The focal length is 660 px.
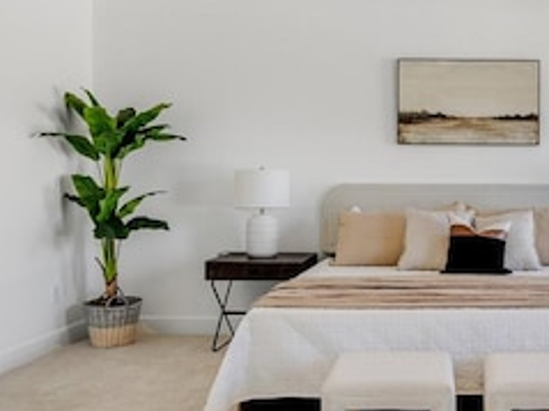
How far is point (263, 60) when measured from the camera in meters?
5.11

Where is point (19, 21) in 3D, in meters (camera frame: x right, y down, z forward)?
(-1.52, -1.17, 4.68)

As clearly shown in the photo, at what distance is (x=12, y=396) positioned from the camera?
13.4 feet

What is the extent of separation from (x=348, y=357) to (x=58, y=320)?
9.52 ft

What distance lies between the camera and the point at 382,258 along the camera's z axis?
171 inches

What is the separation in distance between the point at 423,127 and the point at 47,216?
262 cm

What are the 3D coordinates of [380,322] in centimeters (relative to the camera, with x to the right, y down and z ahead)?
(48, 52, 296)

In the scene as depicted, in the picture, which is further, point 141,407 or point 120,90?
point 120,90

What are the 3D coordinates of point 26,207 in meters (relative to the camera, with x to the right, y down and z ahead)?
(-1.48, 0.00, 4.78)

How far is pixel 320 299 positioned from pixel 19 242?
7.61 ft

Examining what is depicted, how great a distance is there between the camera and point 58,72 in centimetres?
507

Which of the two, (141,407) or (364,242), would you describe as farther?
(364,242)

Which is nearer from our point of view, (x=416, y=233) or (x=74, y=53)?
(x=416, y=233)

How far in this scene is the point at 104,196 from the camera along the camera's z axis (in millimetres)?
4888

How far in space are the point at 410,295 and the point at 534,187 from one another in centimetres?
194

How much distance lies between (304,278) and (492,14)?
245 cm

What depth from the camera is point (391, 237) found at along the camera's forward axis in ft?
14.3

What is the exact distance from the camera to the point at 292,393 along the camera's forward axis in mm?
2993

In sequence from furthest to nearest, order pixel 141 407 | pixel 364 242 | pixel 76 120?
pixel 76 120 → pixel 364 242 → pixel 141 407

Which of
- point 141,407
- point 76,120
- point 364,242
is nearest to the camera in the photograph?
point 141,407

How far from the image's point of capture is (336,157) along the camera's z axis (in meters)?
5.00

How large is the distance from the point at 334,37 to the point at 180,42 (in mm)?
1161

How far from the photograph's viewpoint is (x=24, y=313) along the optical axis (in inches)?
188
